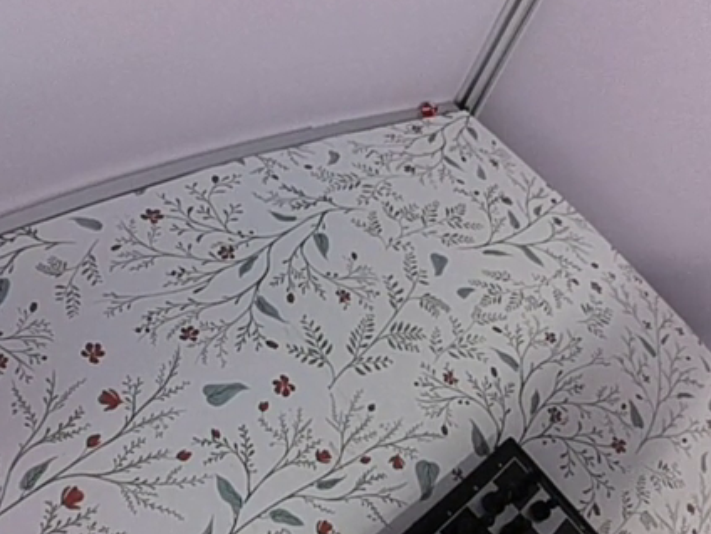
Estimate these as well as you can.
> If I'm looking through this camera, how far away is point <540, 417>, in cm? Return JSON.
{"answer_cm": 46.7}
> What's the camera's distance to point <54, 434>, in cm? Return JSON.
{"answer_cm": 32.9}
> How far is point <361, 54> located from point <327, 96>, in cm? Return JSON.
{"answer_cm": 6.2}
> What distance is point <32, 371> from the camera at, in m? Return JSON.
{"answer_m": 0.351}
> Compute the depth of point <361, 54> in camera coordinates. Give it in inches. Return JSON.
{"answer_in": 24.6}
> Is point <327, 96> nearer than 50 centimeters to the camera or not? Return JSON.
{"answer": false}
